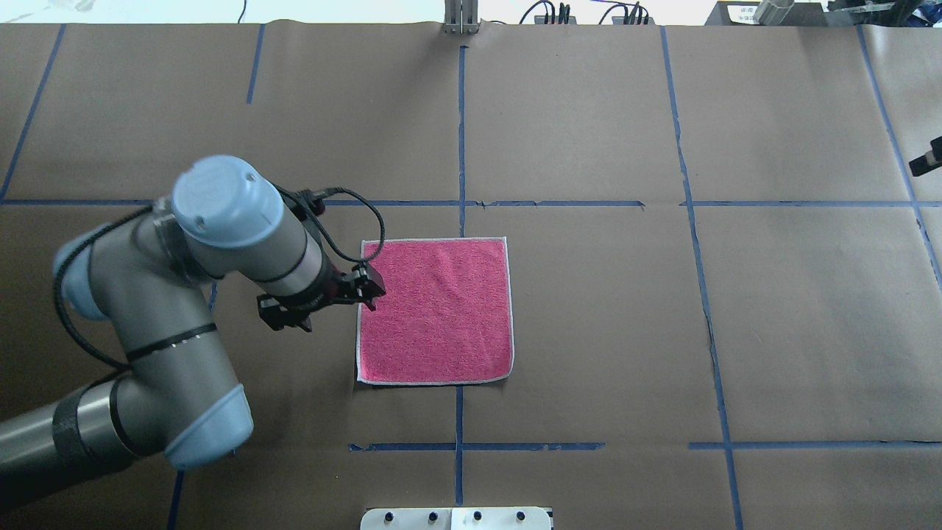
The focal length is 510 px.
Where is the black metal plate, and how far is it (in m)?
(725, 13), 1.107 m
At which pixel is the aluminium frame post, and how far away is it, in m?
(461, 16), 0.991 m
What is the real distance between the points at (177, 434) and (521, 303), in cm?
52.1
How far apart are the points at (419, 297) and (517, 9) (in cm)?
76.4
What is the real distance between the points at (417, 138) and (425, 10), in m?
0.439
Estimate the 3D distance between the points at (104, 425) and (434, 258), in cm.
51.2
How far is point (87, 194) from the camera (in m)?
0.893
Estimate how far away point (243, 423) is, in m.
0.464
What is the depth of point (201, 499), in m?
0.729
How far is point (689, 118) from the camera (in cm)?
96.8
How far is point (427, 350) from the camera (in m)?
0.802
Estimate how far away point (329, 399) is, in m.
0.781
